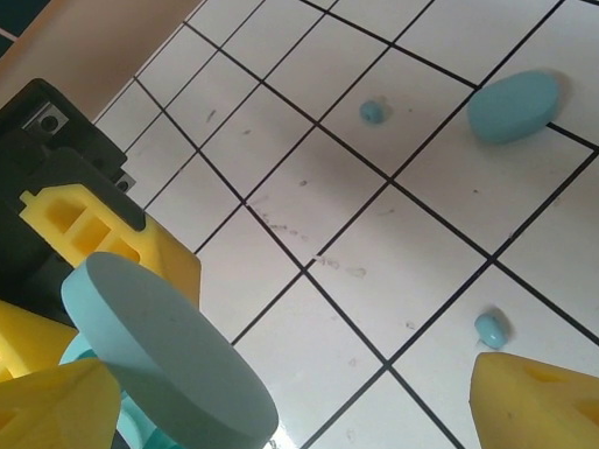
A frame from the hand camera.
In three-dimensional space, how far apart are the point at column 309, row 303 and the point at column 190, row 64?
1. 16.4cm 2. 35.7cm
2
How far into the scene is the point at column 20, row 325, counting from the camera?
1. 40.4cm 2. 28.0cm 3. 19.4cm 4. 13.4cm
4
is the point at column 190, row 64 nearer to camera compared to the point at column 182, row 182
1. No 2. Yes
1
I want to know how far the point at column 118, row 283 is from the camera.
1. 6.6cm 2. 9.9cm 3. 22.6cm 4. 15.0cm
2
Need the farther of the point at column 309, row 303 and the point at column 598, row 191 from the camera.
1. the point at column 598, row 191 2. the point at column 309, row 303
2
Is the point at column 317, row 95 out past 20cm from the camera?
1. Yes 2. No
1
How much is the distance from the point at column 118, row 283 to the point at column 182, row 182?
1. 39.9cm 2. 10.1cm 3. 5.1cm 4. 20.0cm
1
